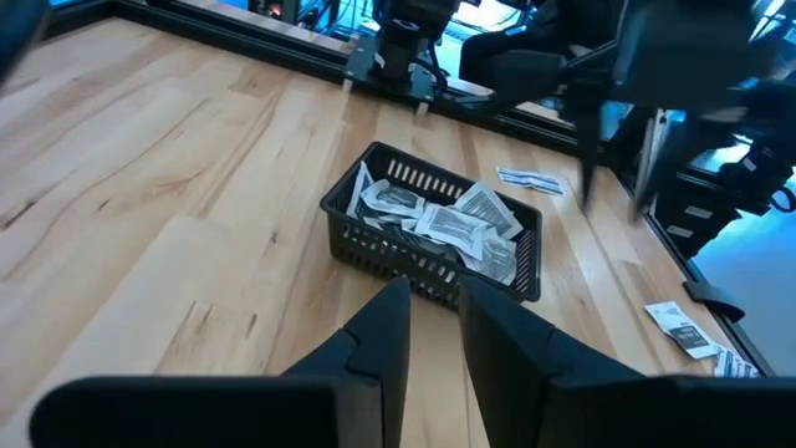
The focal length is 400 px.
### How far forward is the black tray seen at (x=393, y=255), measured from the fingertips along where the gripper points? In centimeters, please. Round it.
16 centimeters

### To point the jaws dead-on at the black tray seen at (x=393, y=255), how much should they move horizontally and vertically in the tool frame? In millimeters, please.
Left by 16 millimeters, down by 60 millimeters

